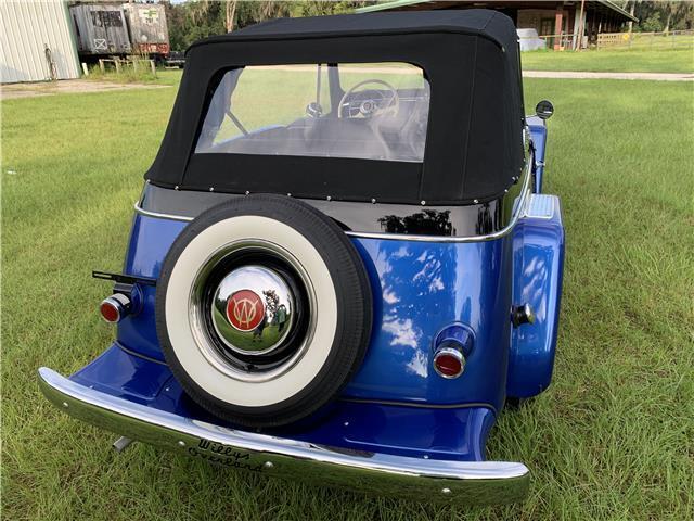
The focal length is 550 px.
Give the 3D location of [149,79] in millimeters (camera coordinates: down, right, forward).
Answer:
(-6701, -7345, 20250)

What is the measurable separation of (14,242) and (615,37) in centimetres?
3884

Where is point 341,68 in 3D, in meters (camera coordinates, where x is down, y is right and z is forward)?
(-0.78, -0.02, 2.22)

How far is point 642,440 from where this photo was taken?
2.19 m

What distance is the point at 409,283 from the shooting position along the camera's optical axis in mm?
1747

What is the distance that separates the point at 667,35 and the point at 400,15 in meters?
46.7

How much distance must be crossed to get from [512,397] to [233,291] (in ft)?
4.03

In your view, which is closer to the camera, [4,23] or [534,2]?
[4,23]

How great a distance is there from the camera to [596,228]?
425 cm

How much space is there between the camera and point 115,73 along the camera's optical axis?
21.8m

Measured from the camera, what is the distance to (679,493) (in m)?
1.97

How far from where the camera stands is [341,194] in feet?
6.15

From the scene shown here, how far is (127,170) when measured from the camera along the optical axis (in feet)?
21.8

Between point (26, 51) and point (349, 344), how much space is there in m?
24.5

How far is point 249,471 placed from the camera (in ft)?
5.41

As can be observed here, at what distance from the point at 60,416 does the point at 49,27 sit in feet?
78.9

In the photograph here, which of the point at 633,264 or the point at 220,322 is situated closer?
the point at 220,322

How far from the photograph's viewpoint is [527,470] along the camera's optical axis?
1464 mm

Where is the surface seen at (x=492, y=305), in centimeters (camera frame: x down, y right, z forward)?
(14, 47, 175)

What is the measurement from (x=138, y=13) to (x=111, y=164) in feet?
81.8

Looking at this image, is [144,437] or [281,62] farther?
[281,62]

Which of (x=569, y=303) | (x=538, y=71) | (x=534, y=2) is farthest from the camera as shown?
(x=534, y=2)

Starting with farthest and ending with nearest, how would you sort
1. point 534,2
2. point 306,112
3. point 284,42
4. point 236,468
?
point 534,2 > point 306,112 > point 284,42 > point 236,468
